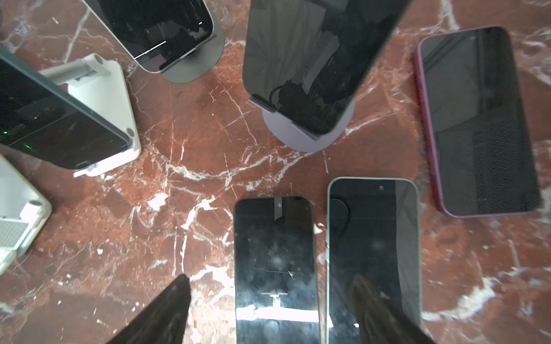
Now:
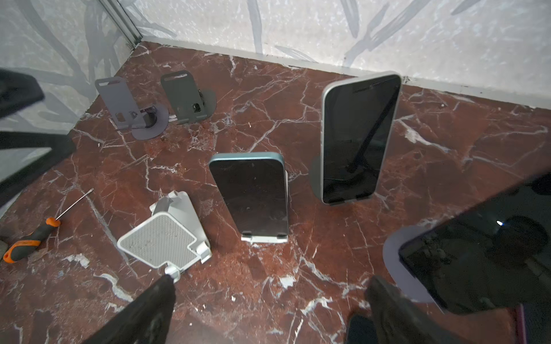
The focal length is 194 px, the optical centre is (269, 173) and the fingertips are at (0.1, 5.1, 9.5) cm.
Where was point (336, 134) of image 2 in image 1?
out of view
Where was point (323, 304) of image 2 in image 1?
[205, 208]
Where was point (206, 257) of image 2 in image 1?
[42, 221]
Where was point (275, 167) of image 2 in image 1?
out of view
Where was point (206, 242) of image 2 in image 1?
[36, 202]
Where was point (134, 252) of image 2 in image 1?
out of view
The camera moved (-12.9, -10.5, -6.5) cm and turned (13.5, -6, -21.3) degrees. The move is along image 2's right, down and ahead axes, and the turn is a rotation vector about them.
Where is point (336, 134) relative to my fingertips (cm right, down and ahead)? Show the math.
Same point in image 1: out of view, so can't triangulate
Depth by eye ≈ 19.7 cm
Right of the camera ≈ 6.8 cm
Down from the camera ≈ -3.8 cm
Offset = (right, down, depth) - fingertips = (6.8, -3.8, 19.7) - (0.1, 5.1, 9.5) = (6.7, -8.9, 10.2) cm
Is that point where the fingertips would close? no
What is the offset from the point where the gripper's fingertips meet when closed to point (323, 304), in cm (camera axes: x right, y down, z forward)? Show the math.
Same point in image 1: (205, 208)
Lens distortion: small
Without the rotation = (205, 208) rotated by (-13.5, 6, 21.3) degrees = (207, 232)
Shift in x = 207 - 323 = -116 px
Pixels from centre = 207 - 269 = -62 px
Depth = (focal length × move right - pixels from centre × move ahead) / shift = (194 × (-12.9) - (-62) × (-6.5)) / (-116) = (-2502.6 - 403) / (-116) = -2905.6 / (-116) = 25.0 cm
Right of the camera ≈ 7.0 cm
Down from the camera ≈ 15.8 cm
Offset = (right, down, depth) - fingertips = (7.0, 15.8, 25.0) - (0.1, 5.1, 9.5) = (6.9, 10.7, 15.5) cm
Is that point where the fingertips would close? no
